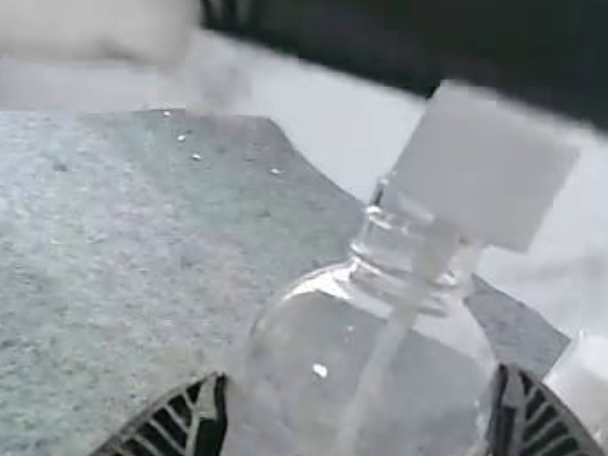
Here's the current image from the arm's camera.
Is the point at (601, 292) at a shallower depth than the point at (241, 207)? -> yes
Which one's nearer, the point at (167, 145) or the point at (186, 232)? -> point at (186, 232)
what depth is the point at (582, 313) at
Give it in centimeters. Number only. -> 54.6
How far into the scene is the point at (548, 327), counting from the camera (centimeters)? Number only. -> 56.1
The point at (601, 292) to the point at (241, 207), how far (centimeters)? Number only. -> 27.9
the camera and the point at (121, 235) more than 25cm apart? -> yes
